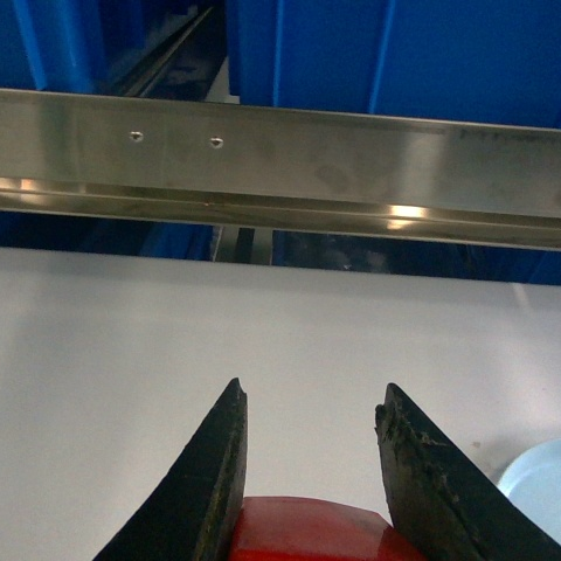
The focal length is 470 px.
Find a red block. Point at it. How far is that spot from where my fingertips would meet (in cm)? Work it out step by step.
Where the fingertips would meet: at (309, 395), depth: about 10.1 cm
Red block: at (278, 528), depth: about 7.8 cm
Ahead = object depth - fingertip depth = 7.8 - 10.1 = -2.3 cm
Right of the fingertips: about -0.7 cm
Down from the fingertips: about 1.7 cm
Straight-line distance = sqrt(ahead^2 + right^2 + down^2) = sqrt((-2.3)^2 + (-0.7)^2 + 1.7^2) = 2.9 cm
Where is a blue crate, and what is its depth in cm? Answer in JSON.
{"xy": [527, 63], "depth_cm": 29.0}
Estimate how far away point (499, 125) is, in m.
0.31
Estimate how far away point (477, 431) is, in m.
0.36
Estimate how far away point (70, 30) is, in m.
0.29
